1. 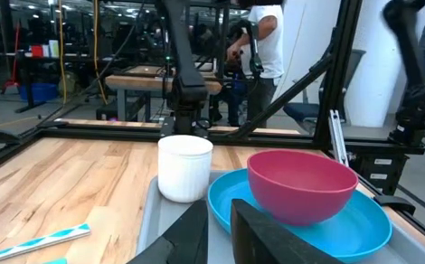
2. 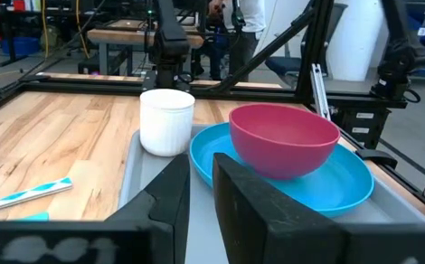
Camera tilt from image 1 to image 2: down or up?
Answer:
down
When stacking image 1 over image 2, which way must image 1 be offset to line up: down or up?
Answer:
up
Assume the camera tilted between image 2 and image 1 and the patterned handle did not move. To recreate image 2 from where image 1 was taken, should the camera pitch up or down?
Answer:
down
